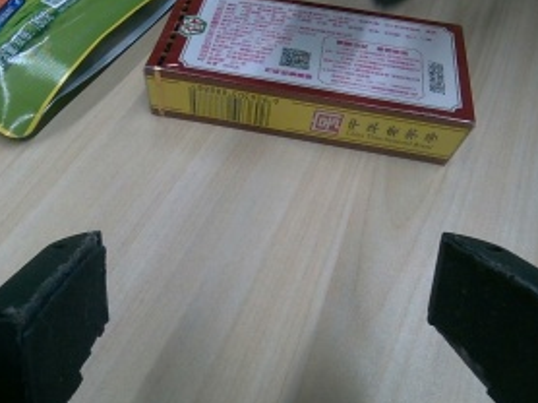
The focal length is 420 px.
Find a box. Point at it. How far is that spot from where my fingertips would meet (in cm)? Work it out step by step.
Where the fingertips would meet: at (268, 256), depth ≈ 11.4 cm
Box: at (335, 76), depth ≈ 15.5 cm
Ahead = object depth - fingertip depth = 15.5 - 11.4 = 4.1 cm
Right of the fingertips ≈ 2.9 cm
Down from the fingertips ≈ -6.4 cm
Total distance = √(ahead² + right² + down²) = √(4.1² + 2.9² + (-6.4)²) = 8.1 cm
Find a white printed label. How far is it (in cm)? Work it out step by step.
Position in the image: (281, 41)
Edges: (202, 28), (456, 71)
Apparent size = √((456 - 202)² + (71 - 28)²) = 258 px
True size ≈ 10.0 cm
Distance from the camera = focal length · true size / apparent size = 420 · 10.0 / 258 = 16.3 cm
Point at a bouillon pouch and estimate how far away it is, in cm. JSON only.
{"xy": [4, 51], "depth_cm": 16.5}
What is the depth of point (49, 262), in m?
0.077
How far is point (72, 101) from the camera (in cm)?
17.8
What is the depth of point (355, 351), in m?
0.129
